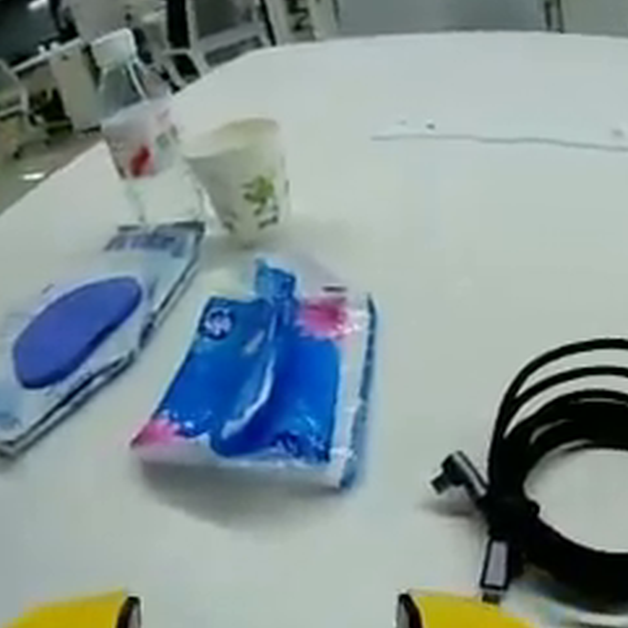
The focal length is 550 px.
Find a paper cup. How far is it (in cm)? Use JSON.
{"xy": [235, 160], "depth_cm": 35.4}
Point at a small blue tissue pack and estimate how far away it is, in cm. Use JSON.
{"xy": [56, 353], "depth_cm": 34.6}
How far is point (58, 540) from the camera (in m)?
0.243
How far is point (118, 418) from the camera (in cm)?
29.9
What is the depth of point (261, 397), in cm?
24.9
